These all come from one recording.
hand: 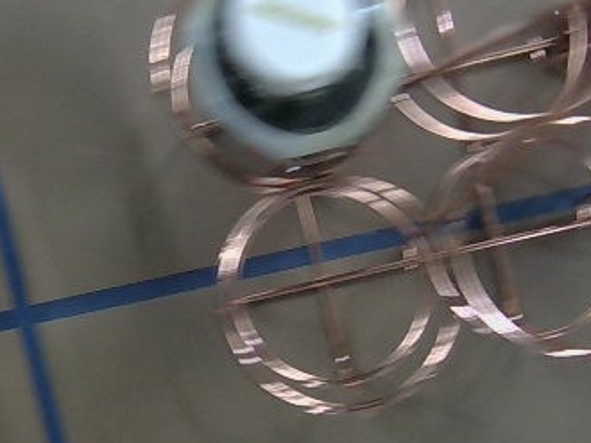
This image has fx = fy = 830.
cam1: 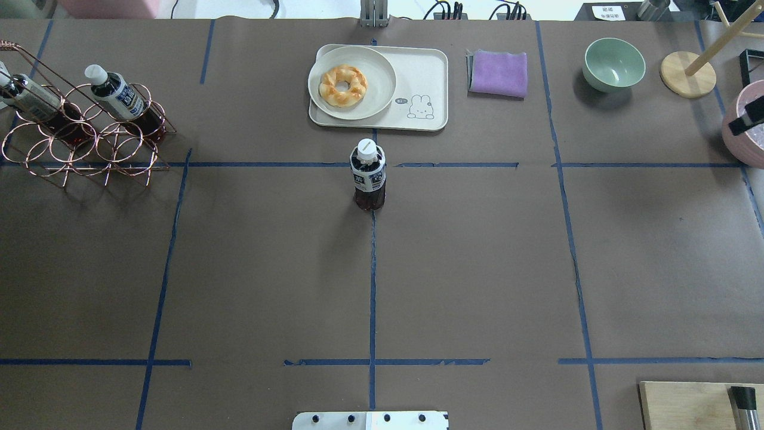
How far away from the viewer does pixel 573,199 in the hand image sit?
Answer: roughly 42.0 cm
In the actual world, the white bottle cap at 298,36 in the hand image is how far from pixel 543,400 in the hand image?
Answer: roughly 27.4 cm
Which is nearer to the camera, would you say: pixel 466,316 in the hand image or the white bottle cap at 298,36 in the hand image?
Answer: the white bottle cap at 298,36 in the hand image
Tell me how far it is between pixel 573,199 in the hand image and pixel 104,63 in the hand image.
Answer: roughly 24.1 cm
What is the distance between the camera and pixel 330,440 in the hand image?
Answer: roughly 41.5 cm
